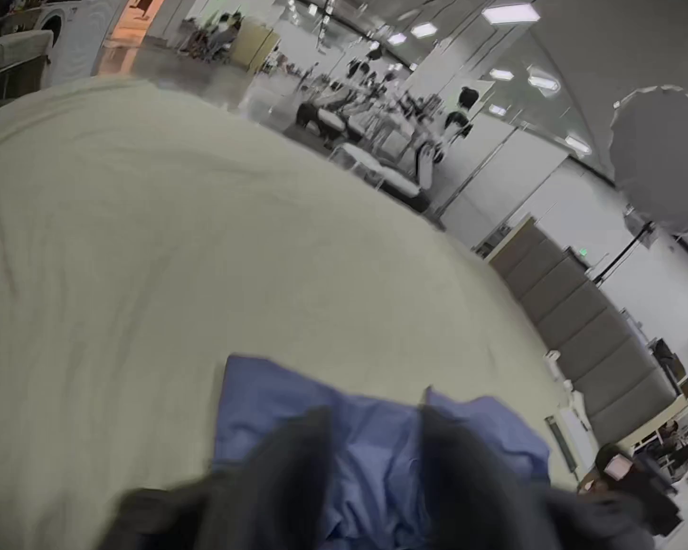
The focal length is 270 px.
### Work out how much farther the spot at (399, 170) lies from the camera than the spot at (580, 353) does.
~199.8 cm

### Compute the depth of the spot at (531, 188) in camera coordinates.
~235.2 cm

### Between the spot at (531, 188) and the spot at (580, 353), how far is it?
~231.7 cm

